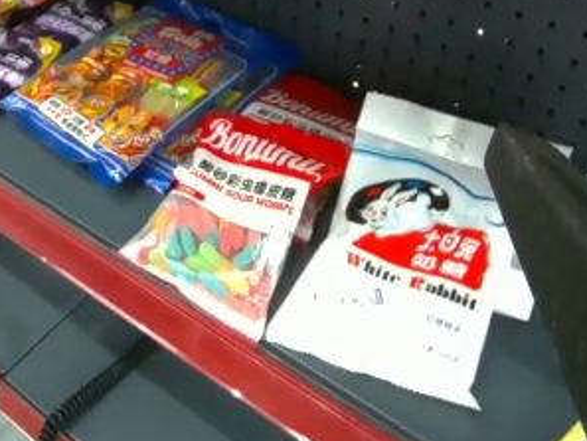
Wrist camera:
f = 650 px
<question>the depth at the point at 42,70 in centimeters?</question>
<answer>62.2 cm</answer>
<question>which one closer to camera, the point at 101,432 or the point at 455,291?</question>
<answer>the point at 455,291</answer>
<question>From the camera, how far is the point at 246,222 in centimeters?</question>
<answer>49.0 cm</answer>
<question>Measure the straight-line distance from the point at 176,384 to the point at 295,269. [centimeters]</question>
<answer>43.2 cm</answer>
